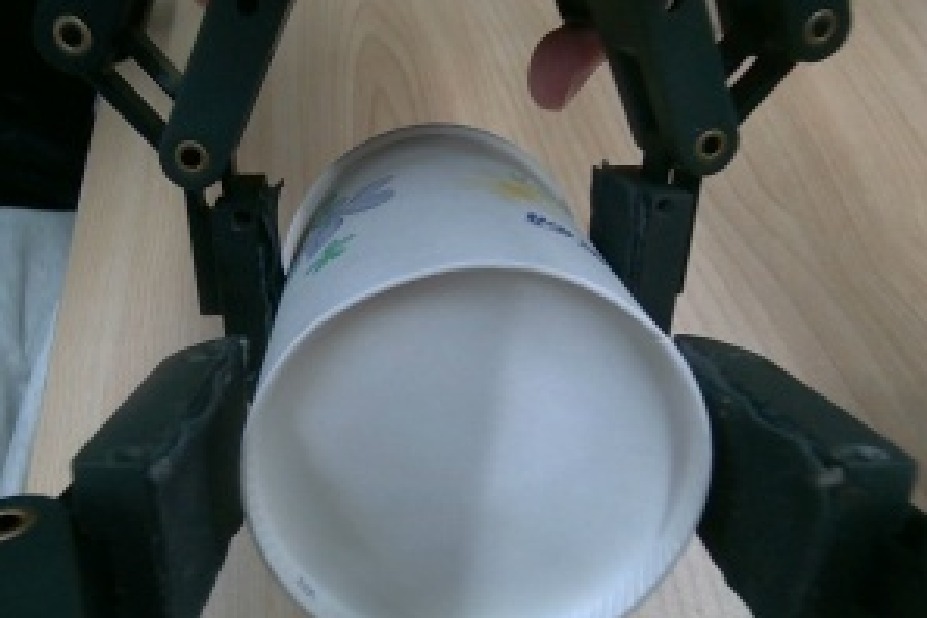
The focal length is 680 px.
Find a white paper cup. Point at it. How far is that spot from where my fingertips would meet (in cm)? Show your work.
Where the fingertips would meet: at (454, 385), depth ≈ 11.2 cm
White paper cup: at (479, 447), depth ≈ 7.6 cm
Forward = object depth - fingertip depth = 7.6 - 11.2 = -3.6 cm
Right of the fingertips ≈ 0.0 cm
Down from the fingertips ≈ 0.5 cm
Total distance = sqrt(forward^2 + right^2 + down^2) = sqrt((-3.6)^2 + 0.0^2 + 0.5^2) = 3.6 cm
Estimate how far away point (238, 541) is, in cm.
19.4
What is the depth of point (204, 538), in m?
0.076
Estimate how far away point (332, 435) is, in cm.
7.5
